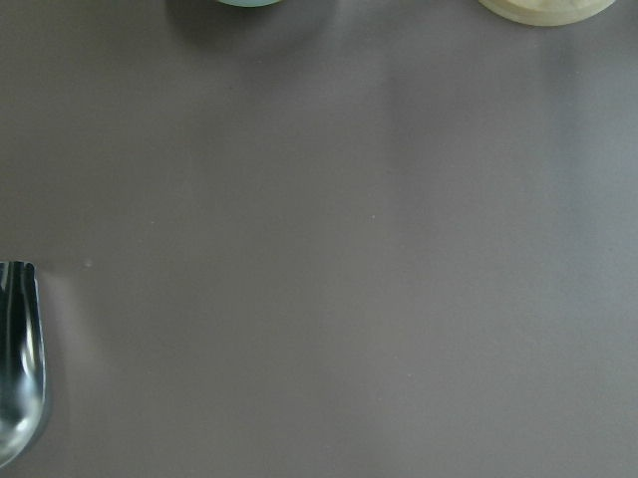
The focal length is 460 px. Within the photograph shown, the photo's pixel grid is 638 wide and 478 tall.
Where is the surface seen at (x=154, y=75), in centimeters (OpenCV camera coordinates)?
(-12.4, -12.1, 34.4)

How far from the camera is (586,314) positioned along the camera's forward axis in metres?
0.329

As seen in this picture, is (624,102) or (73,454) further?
(73,454)

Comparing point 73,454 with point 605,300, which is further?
point 73,454

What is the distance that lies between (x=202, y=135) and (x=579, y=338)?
1.018 ft

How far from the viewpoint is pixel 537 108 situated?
1.082ft

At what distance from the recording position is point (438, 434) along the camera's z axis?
0.335 metres

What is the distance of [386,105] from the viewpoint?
0.335 meters

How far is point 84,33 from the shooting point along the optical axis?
347 mm

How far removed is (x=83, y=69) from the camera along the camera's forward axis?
1.138 ft

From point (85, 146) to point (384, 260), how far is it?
240 mm

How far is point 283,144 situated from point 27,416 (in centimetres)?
27.9

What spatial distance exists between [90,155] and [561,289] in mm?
360

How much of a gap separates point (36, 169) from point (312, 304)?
9.18 inches

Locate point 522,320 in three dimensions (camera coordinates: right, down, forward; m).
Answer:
(0.146, 0.059, 0.331)

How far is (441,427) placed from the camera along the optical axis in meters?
0.335

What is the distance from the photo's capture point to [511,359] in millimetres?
332

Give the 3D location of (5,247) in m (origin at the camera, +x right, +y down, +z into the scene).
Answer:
(-0.241, 0.008, 0.351)

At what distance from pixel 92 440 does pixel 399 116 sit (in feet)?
1.098

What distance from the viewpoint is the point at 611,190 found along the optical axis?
12.89 inches
